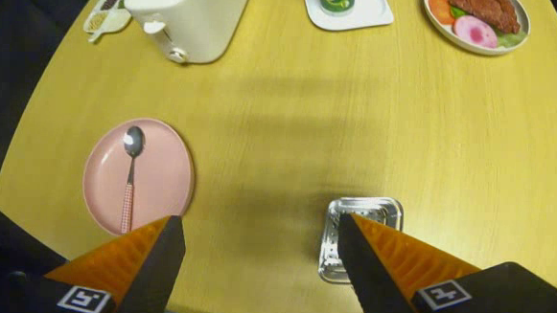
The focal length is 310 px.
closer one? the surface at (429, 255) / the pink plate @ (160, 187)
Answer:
The surface at (429, 255) is the nearer one.
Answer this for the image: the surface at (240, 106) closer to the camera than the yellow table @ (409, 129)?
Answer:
no
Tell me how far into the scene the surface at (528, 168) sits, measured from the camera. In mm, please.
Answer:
Somewhere near 332 millimeters.
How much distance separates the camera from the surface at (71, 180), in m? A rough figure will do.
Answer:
It's 0.48 meters away.
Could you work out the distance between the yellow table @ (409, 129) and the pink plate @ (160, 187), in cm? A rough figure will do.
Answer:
About 36 centimeters.
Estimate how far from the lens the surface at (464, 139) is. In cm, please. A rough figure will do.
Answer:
Somewhere near 37 centimeters.
